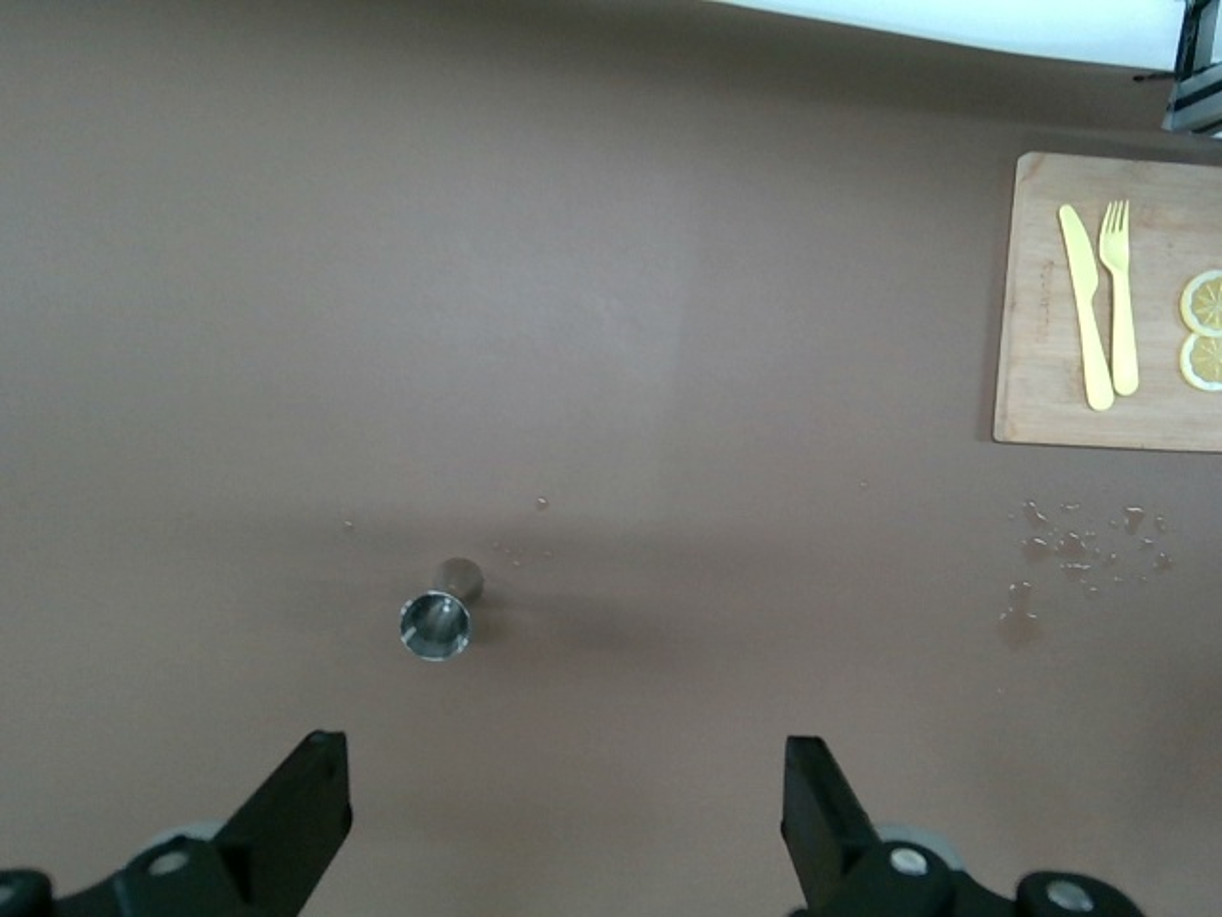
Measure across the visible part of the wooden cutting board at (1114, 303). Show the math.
True size ≈ 23.4 cm
Edge pixels: (1107, 446), (1123, 160)
Size in the image = √((1123 - 1107)² + (446 - 160)²) = 286 px
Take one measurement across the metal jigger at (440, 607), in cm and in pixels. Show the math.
True size ≈ 4.3 cm
Edge pixels: (410, 599), (469, 615)
Size in the image = √((469 - 410)² + (615 - 599)²) = 61 px
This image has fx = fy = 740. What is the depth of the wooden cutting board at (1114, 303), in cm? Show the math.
Distance from the camera = focal length × true size / size in the image = 740 × 23.4 / 286 = 60.5 cm
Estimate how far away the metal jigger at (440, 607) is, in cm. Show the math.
Distance from the camera = focal length × true size / size in the image = 740 × 4.3 / 61 = 52.2 cm
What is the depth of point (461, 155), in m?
0.571
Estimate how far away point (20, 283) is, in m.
0.553
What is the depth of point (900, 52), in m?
0.589
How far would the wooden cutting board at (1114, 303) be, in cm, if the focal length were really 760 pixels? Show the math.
Distance from the camera = focal length × true size / size in the image = 760 × 23.4 / 286 = 62.2 cm
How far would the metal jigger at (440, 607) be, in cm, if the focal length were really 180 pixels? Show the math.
Distance from the camera = focal length × true size / size in the image = 180 × 4.3 / 61 = 12.7 cm
